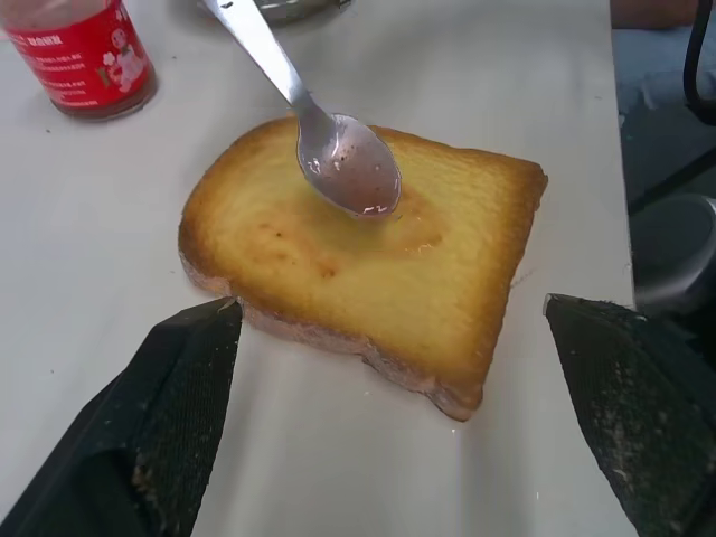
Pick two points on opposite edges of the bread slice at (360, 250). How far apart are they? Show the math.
True span ≈ 12.8 cm
Opposite edges: (189, 199), (507, 295)
Span in pixels = √((507 - 189)² + (295 - 199)²) = 332 px
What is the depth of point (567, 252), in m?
0.178
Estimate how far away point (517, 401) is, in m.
0.145
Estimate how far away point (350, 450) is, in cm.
14.0
